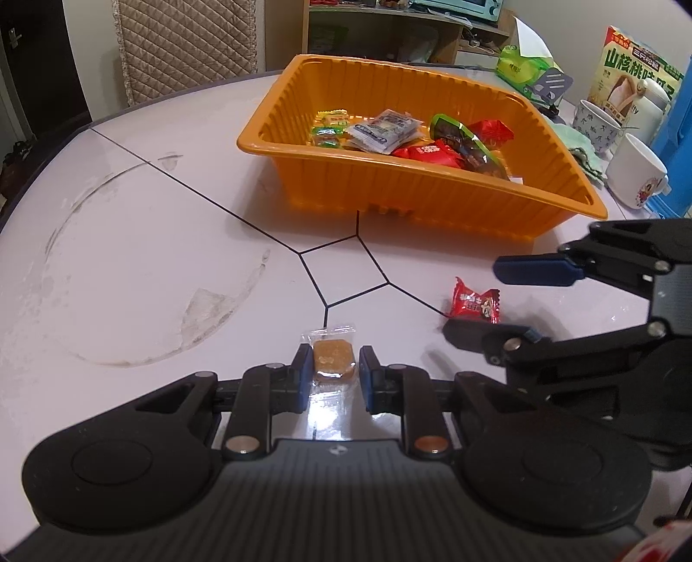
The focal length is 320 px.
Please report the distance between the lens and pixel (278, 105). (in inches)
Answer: Around 8.7 in.
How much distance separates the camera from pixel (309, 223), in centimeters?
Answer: Roughly 23.6 cm.
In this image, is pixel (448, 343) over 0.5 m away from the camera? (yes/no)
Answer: no
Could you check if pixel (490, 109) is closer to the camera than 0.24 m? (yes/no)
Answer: no
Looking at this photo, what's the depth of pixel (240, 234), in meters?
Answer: Pixel (240, 234) sits about 0.226 m away.
